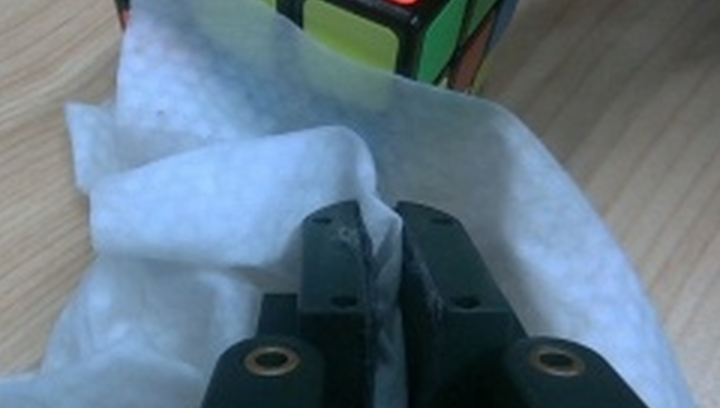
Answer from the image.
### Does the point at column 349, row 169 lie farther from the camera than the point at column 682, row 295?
No

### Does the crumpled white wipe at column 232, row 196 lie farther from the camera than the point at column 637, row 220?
No

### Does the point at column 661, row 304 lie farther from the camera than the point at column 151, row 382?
Yes

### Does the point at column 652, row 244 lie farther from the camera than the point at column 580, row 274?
Yes

